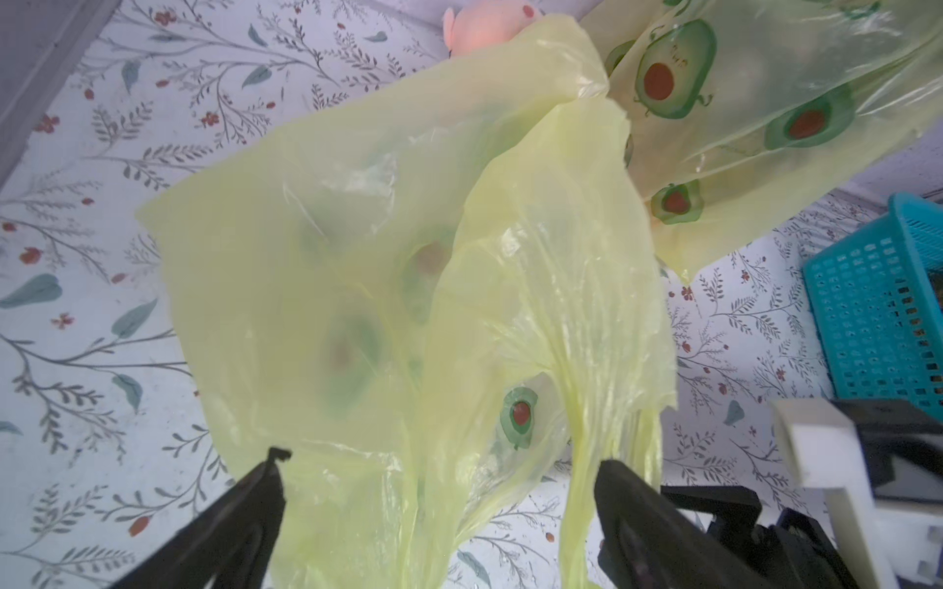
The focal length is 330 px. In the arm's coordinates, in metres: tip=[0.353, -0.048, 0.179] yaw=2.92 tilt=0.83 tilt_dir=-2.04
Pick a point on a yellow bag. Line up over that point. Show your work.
Yellow bag: at (767, 94)
Where the gripper would land: (391, 437)
Error right in the image ~ 0.221 m
Error up in the image ~ 0.205 m
Image right, in the arm's axes = (cos(yaw), sin(yaw)) = (cos(2.92), sin(2.92)) = (-0.976, 0.220)
Image up, in the arm's axes = (-sin(yaw), cos(yaw)) = (-0.220, -0.976)
Move = error right * image right + error up * image up = 0.221 * (-0.976, 0.220) + 0.205 * (-0.220, -0.976) = (-0.261, -0.151) m
Target = tip + move = (0.353, -0.048) + (-0.261, -0.151) = (0.092, -0.199) m
Distance to move = sqrt((-0.261)**2 + (-0.151)**2) = 0.302 m
Lined up already (within 0.02 m)? 0.302 >= 0.02, so no
